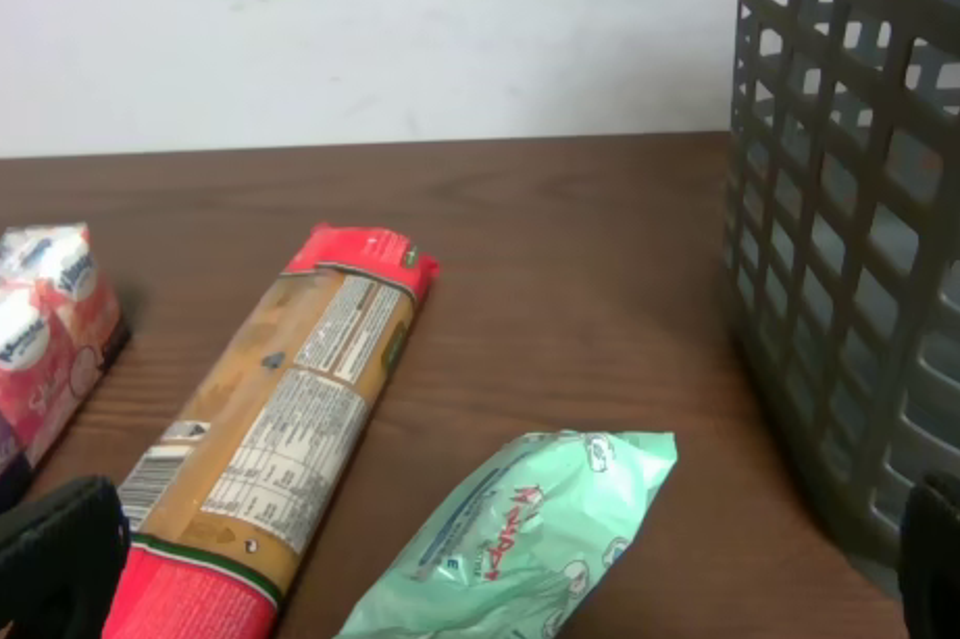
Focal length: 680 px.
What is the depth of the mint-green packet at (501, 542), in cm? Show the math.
Real size ≈ 5.5 cm
Opposite edges: (448, 498), (575, 605)
Apparent size = √((575 − 448)² + (605 − 498)²) = 166 px
Distance from the camera = focal length × real size / apparent size = 680 × 5.5 / 166 = 22.5 cm
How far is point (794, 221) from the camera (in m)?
0.260
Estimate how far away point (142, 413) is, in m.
0.348
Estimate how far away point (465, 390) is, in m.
0.350
